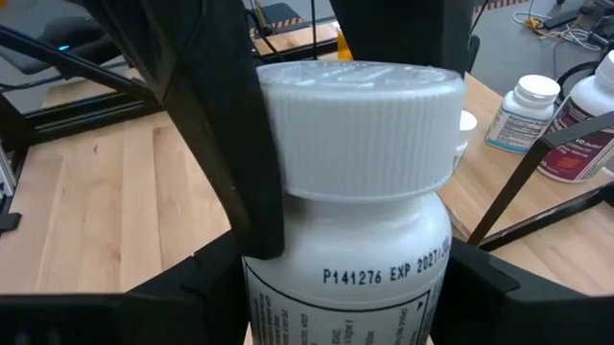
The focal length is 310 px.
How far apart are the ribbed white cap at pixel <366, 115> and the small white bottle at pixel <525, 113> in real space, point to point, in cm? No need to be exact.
roughly 37 cm
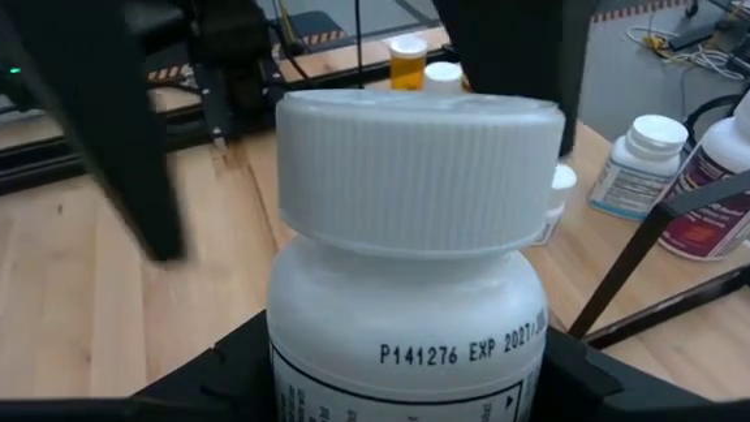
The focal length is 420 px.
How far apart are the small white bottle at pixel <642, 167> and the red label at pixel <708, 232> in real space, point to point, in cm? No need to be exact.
roughly 7 cm
